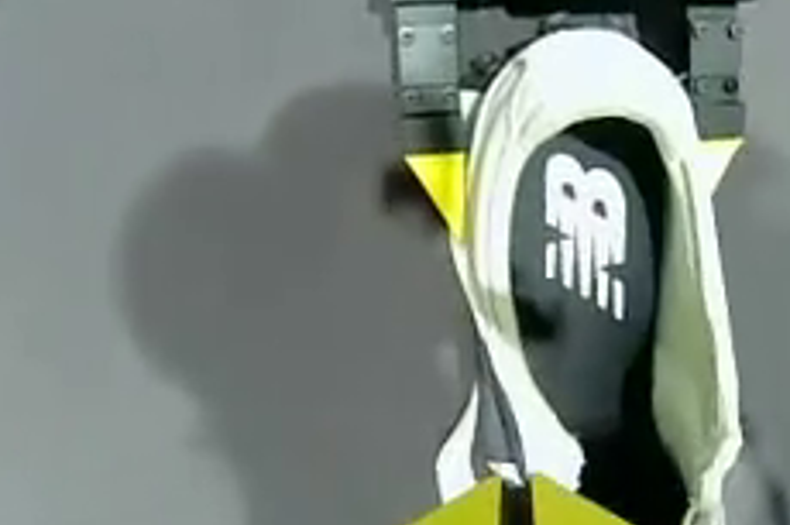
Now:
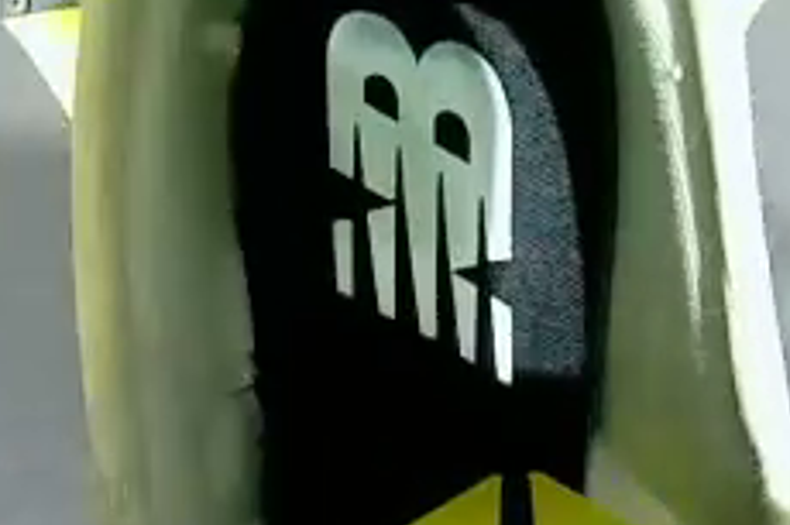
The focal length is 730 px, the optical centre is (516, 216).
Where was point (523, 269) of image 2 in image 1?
[628, 269]
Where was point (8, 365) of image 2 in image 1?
[332, 323]
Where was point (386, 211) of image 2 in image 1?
[569, 240]
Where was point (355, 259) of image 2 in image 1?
[555, 261]
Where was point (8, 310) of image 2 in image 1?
[336, 291]
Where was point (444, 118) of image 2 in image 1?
[596, 202]
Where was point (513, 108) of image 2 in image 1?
[626, 201]
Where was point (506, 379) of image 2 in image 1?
[619, 317]
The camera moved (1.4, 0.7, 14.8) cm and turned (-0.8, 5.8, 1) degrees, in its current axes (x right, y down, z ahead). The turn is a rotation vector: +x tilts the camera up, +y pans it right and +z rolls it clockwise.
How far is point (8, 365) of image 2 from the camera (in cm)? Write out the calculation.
In image 1: (332, 323)
Lens distortion: too large to triangulate
Estimated depth ~ 13.8 cm
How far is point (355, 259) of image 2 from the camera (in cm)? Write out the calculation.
In image 1: (555, 261)
Lens distortion: small
Without the rotation = (555, 261) rotated by (0.8, -5.8, -1) degrees = (482, 251)
Shift in x = 482 - 355 = 127 px
Pixels from centre = 482 - 516 = -34 px
Depth = (focal length * move right - pixels from centre * move ahead) / shift = (730 * 1.4 - (-34) * 14.8) / 127 = (1022 - (-503.2)) / 127 = 1525.2 / 127 = 12.0 cm
